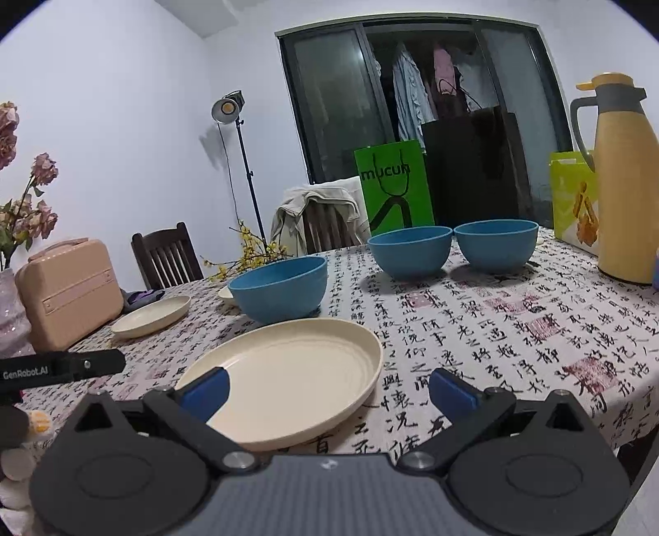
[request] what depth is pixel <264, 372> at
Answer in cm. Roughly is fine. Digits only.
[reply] 32
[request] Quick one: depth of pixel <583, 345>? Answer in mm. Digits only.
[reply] 219
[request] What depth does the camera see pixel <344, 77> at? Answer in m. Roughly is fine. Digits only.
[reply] 1.95
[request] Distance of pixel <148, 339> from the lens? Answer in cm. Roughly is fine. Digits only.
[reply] 51
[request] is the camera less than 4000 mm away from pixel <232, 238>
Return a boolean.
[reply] true
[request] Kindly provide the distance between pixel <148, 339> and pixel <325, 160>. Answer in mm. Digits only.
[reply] 2051
